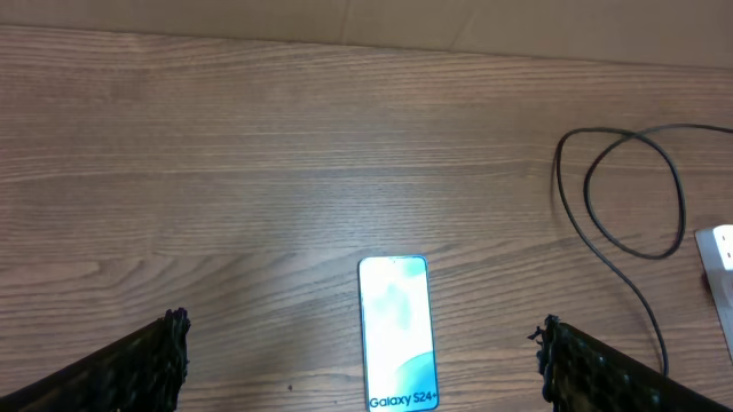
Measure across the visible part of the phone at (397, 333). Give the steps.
Actual span ≈ 7.3 cm
Edge pixels: (363, 336), (432, 331)
Span in the image = √((432 − 363)² + (336 − 331)²) = 69 px
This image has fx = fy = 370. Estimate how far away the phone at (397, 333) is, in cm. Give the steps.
Depth = focal length × actual span ÷ span in the image = 370 × 7.3 ÷ 69 = 39.1 cm
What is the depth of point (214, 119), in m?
0.407
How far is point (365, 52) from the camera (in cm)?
46.4
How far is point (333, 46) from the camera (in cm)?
45.7
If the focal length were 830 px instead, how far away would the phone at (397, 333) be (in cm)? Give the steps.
Depth = focal length × actual span ÷ span in the image = 830 × 7.3 ÷ 69 = 87.8 cm
